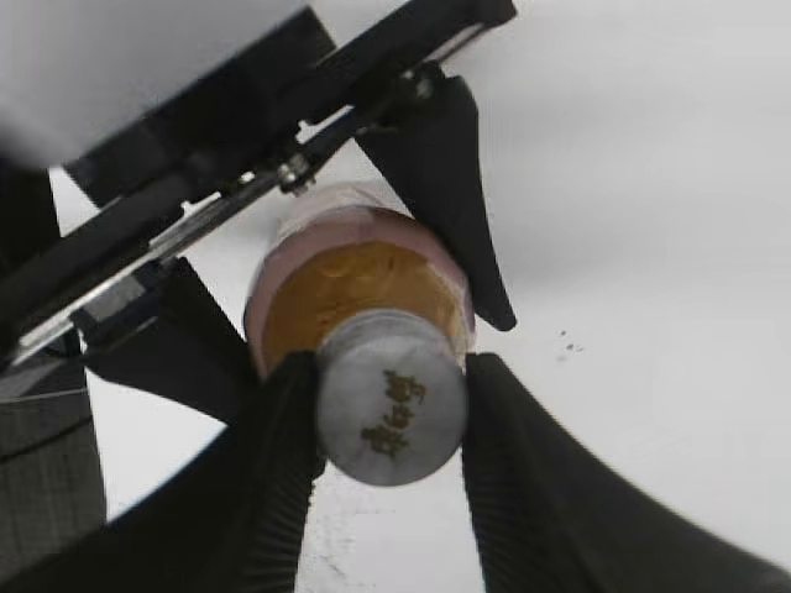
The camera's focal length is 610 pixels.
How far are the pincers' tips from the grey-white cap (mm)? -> roughly 14 mm
